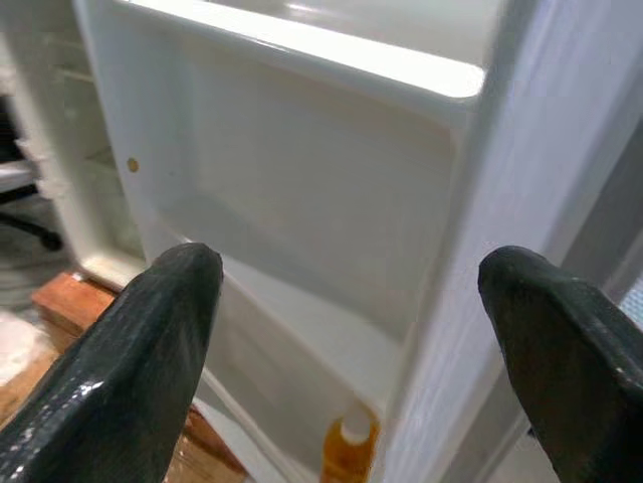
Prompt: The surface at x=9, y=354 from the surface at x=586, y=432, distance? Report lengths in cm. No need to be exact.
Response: 125 centimetres

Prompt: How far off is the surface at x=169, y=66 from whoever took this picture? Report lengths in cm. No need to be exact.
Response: 37 centimetres

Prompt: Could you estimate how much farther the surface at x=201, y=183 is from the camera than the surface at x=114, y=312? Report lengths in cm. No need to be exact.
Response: 39 centimetres

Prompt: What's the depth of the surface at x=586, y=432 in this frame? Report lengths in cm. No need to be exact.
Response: 6 centimetres

